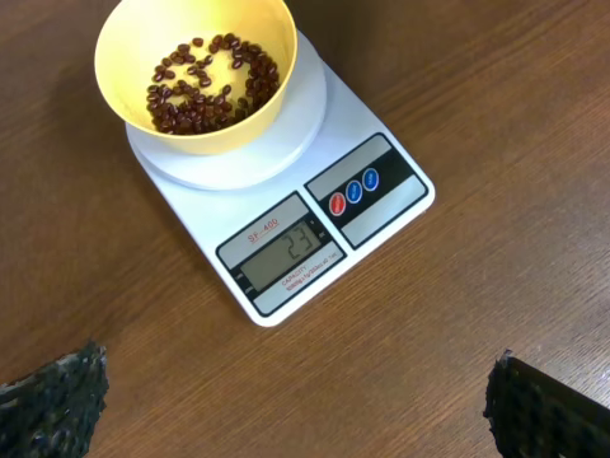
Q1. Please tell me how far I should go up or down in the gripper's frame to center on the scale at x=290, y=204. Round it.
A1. 0.03 m down

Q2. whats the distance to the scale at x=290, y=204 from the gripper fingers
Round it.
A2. 0.19 m

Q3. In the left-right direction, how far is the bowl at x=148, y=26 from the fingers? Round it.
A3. 0.10 m left

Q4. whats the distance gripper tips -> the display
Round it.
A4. 0.18 m

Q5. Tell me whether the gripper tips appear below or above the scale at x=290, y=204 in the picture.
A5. Below

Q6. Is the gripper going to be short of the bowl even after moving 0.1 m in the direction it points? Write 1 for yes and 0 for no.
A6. 1

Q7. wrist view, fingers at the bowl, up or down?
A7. Up

